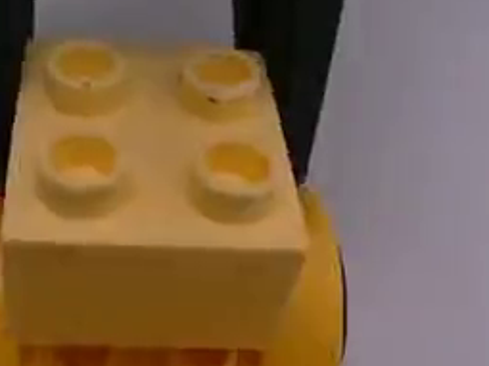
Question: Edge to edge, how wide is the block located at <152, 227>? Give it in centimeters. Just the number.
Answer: 3.2

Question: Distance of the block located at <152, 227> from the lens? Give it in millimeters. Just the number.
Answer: 81

